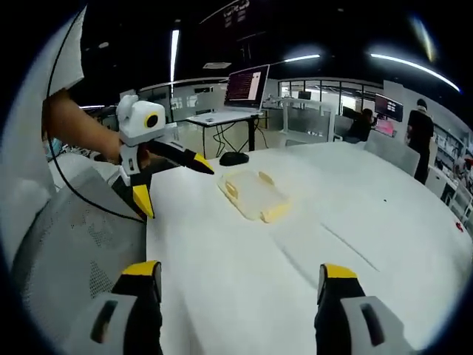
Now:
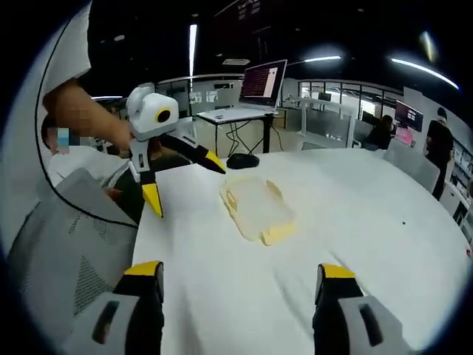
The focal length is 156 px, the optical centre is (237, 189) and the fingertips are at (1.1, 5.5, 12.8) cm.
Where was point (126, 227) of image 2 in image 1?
[135, 222]
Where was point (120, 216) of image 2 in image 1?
[129, 212]
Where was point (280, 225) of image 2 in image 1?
[277, 206]
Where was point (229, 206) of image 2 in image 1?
[229, 195]
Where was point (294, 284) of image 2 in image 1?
[295, 249]
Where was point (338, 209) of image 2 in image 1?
[325, 192]
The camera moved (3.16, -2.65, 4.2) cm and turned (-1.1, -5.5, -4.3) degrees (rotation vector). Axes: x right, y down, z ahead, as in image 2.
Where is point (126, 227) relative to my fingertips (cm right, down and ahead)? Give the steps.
In image 1: (135, 222)
Lens distortion: too large to triangulate
Depth by eye: about 23.6 cm
Right of the camera: about -21.3 cm
Down from the camera: about 7.2 cm
From the fingertips = (right, down, depth) - fingertips = (-21.3, 7.2, 23.6) - (1.1, 5.5, 12.8) = (-22.4, 1.7, 10.8) cm
Would the fingertips close on that exact spot? no
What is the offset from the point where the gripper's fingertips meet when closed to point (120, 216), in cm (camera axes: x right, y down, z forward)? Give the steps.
In image 1: (129, 212)
Lens distortion: too large to triangulate
Depth by eye: about 23.5 cm
Right of the camera: about -22.6 cm
Down from the camera: about 5.1 cm
From the fingertips = (right, down, depth) - fingertips = (-22.6, 5.1, 23.5) - (1.1, 5.5, 12.8) = (-23.7, -0.4, 10.7) cm
Would the fingertips close on that exact spot? no
